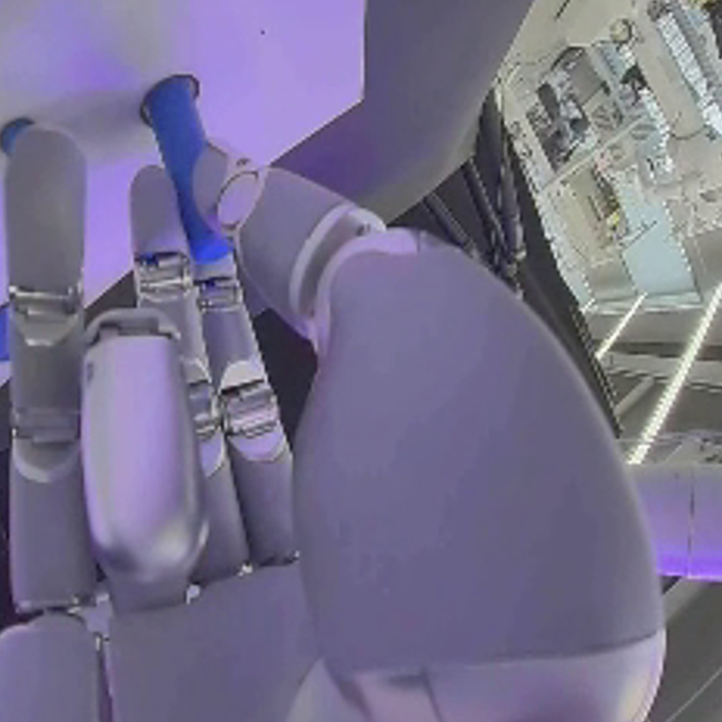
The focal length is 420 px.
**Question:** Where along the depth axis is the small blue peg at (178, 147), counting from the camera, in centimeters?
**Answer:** 10.8

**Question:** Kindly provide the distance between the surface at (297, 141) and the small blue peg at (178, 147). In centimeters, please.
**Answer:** 12.2

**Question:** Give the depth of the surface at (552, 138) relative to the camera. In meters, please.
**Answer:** 3.038

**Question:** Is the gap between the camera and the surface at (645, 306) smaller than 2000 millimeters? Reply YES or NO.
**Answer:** NO.

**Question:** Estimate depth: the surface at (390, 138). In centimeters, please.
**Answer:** 31.3

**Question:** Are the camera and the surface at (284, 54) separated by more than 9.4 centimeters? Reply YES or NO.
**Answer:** YES.

